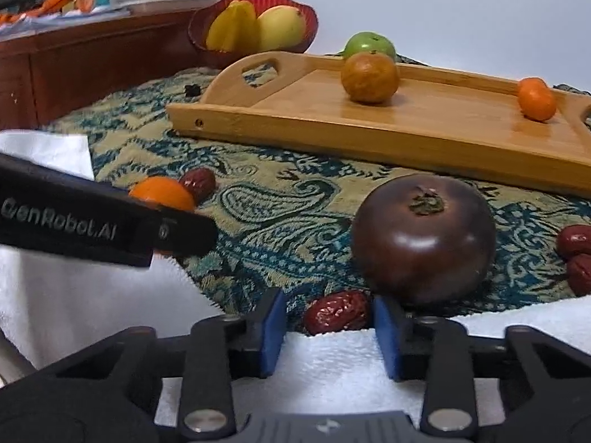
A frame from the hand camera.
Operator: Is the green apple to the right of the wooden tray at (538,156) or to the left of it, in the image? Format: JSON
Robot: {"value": "left"}
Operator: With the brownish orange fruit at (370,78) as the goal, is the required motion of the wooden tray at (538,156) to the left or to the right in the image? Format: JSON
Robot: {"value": "left"}
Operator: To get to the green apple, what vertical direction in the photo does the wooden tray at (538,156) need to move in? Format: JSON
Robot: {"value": "up"}
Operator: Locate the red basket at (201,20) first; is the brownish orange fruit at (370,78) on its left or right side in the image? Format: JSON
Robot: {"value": "right"}
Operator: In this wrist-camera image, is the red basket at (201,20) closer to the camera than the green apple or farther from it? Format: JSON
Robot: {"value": "farther"}
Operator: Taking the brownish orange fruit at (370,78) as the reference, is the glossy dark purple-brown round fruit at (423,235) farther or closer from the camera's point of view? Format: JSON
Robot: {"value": "closer"}
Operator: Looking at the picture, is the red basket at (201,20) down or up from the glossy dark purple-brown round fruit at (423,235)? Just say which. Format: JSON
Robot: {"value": "up"}
